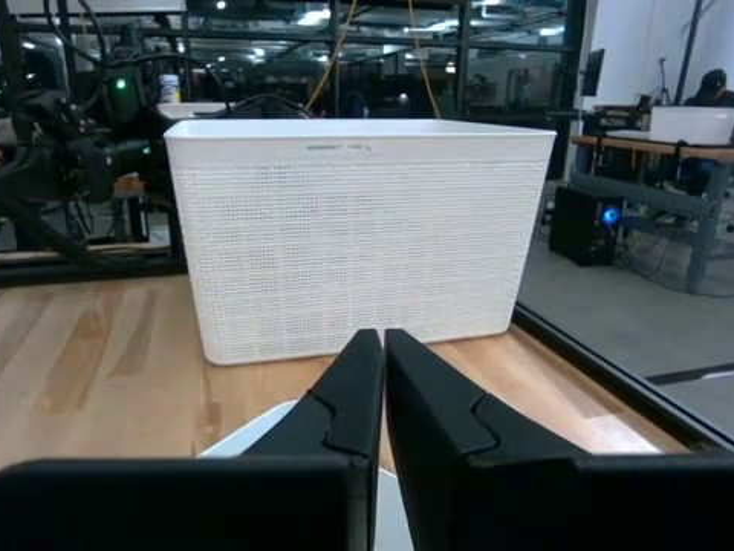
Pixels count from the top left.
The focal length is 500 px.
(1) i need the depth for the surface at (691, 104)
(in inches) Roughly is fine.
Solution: 142 in
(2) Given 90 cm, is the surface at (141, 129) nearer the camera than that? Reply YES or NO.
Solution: YES
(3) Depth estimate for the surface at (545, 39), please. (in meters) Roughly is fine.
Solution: 4.76 m
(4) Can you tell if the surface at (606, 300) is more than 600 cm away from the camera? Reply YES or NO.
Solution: NO
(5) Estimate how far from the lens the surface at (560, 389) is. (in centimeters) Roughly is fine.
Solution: 46 cm
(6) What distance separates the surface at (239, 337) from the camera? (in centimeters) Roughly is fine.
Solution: 47 cm
